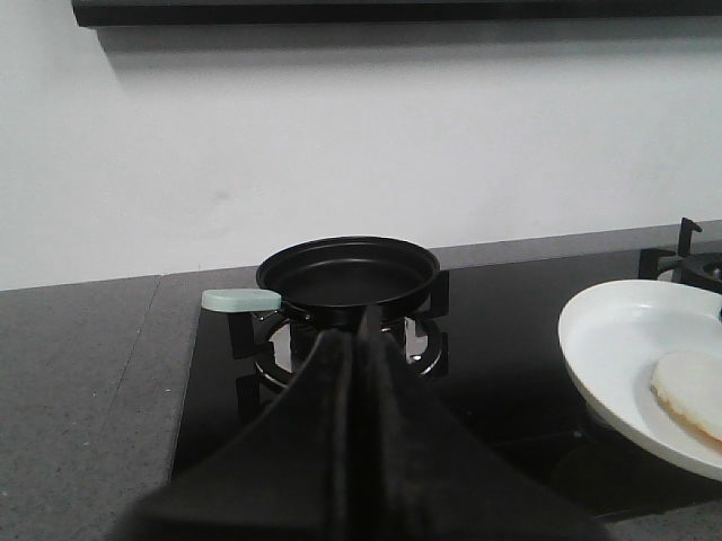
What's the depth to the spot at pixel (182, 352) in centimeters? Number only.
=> 54.3
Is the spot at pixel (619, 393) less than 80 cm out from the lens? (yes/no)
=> Yes
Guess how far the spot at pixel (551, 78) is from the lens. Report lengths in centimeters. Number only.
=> 76.5
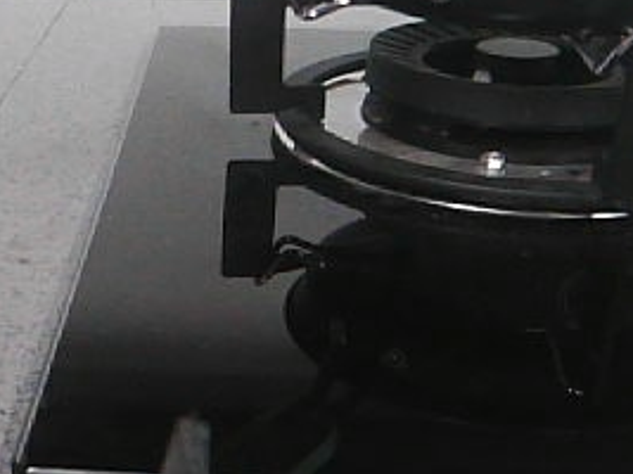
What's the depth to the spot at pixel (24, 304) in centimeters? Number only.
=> 32.1
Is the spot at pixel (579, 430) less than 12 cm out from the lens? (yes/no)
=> No
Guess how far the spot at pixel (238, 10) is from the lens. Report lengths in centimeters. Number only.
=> 42.2
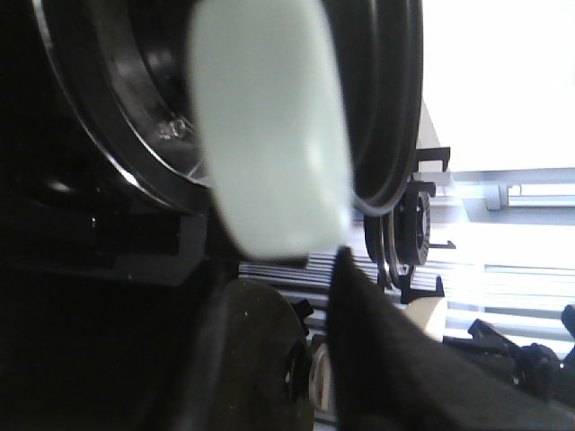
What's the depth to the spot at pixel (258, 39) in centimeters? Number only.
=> 9.5
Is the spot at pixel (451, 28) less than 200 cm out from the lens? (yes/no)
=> Yes
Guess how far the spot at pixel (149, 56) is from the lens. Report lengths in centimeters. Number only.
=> 16.3
